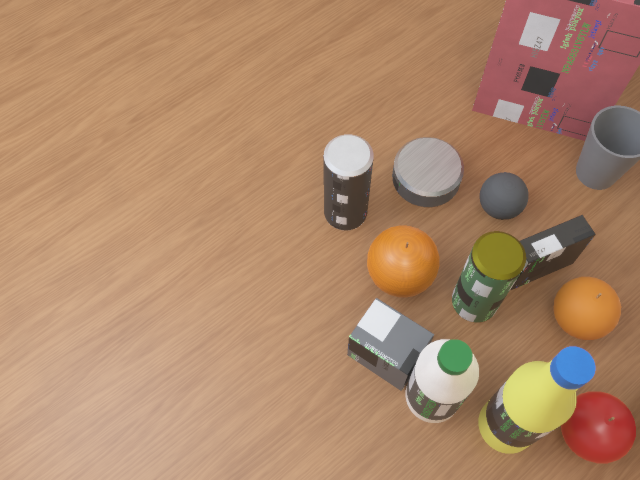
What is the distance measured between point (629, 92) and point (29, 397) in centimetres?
83.6

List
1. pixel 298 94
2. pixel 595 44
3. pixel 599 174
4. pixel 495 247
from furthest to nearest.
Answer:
pixel 298 94
pixel 599 174
pixel 595 44
pixel 495 247

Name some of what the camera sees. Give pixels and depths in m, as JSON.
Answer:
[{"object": "bottle", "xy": [441, 380], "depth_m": 0.647}, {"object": "can", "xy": [347, 181], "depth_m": 0.745}]

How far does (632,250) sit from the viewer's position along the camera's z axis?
2.756 feet

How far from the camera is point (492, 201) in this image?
0.821 metres

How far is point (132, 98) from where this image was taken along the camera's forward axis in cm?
94.3

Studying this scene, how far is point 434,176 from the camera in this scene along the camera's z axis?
0.846 meters

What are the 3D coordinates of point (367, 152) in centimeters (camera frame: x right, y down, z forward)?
(5.0, -9.2, 74.4)

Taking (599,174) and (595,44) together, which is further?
(599,174)

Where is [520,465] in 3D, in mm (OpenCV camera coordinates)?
(209, 235, 734)

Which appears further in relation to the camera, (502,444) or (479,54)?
(479,54)

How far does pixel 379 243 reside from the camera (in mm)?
775

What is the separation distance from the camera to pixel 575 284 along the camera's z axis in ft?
2.500

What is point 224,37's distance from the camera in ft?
3.239

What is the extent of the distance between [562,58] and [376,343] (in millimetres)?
387

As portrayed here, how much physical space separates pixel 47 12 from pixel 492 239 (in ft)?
2.362

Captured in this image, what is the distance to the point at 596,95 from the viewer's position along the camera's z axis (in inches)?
32.68

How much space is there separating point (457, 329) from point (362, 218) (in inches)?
6.69
